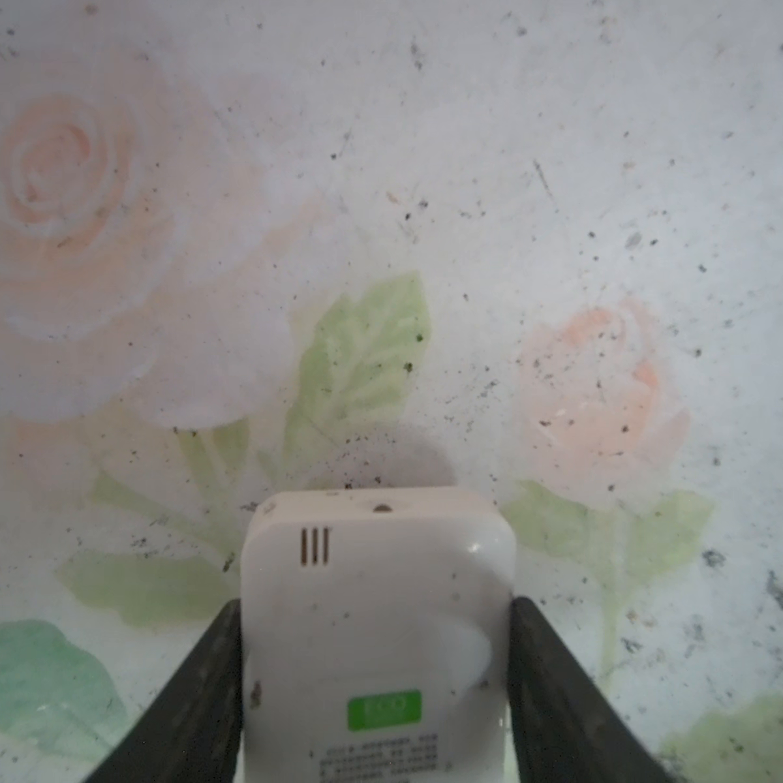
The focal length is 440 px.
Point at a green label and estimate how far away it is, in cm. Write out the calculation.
Position in the image: (380, 710)
Endpoints: (347, 715), (421, 706)
Apparent span = √((421 − 347)² + (715 − 706)²) = 75 px
True span ≈ 1.4 cm
Distance from the camera = focal length × true span / apparent span = 440 × 1.4 / 75 = 8.2 cm
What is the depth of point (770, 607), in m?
0.113
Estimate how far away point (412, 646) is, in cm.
8.4
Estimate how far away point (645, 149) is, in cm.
11.2
